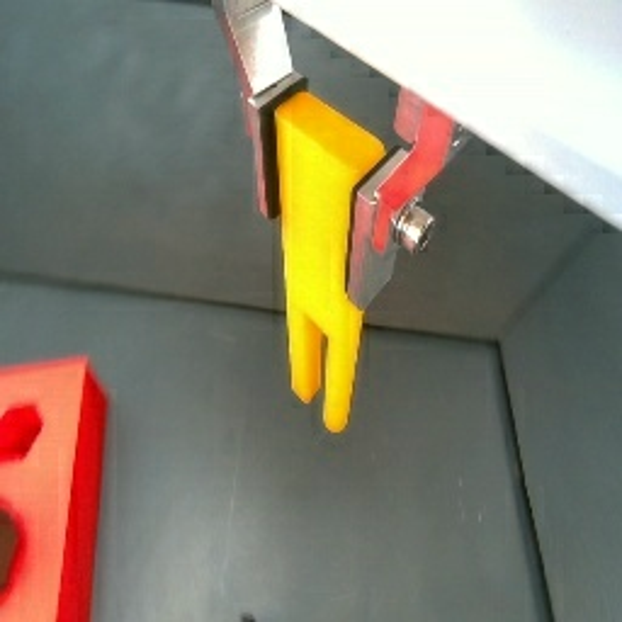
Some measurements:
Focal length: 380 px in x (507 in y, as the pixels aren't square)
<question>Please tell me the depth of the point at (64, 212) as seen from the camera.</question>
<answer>About 38 centimetres from the camera.</answer>
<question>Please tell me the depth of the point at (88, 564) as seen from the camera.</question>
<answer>About 28 centimetres from the camera.</answer>
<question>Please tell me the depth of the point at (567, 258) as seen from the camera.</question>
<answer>About 37 centimetres from the camera.</answer>
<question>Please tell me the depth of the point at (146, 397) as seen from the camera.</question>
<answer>About 35 centimetres from the camera.</answer>
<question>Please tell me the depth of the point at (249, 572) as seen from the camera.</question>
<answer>About 29 centimetres from the camera.</answer>
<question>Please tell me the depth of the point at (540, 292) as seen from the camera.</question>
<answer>About 37 centimetres from the camera.</answer>
